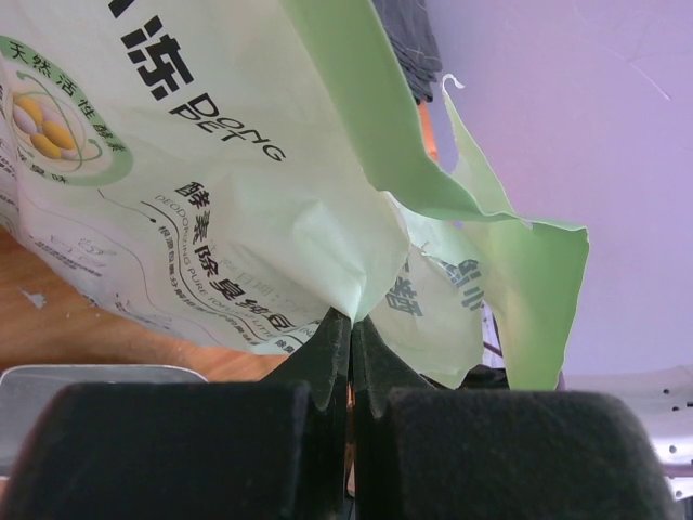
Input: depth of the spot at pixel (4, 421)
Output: roughly 0.244 metres
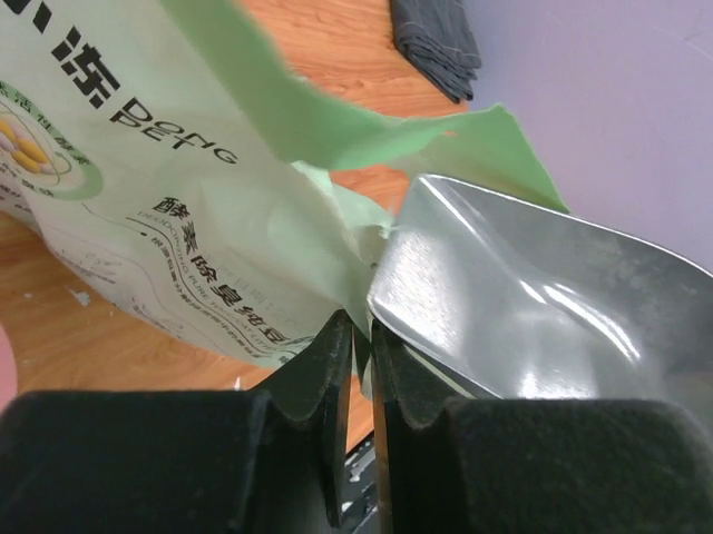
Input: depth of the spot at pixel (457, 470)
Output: roughly 0.037 metres
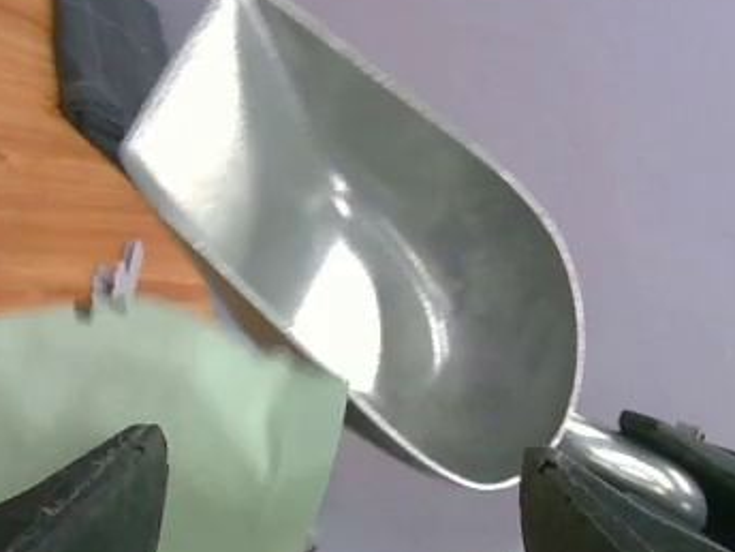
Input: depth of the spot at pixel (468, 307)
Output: roughly 0.241 metres
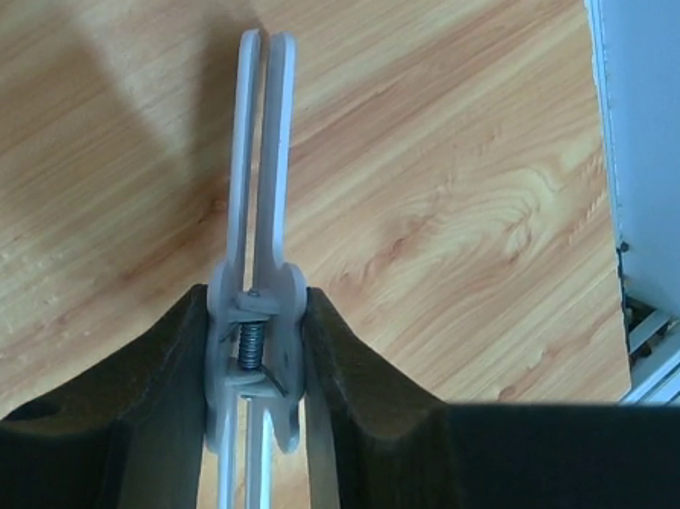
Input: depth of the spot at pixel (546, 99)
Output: roughly 0.223 metres
